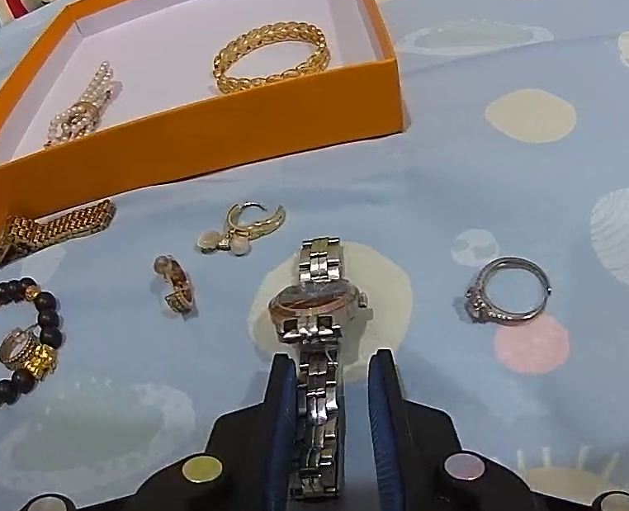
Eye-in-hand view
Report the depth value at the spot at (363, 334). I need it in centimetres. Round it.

14 centimetres

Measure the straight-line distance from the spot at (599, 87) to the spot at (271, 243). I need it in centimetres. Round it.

15 centimetres

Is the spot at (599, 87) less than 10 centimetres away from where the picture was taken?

no

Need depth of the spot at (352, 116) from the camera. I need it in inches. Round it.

7 inches

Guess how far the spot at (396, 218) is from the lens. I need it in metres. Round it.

0.16 metres

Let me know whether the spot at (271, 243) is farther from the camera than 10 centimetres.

yes

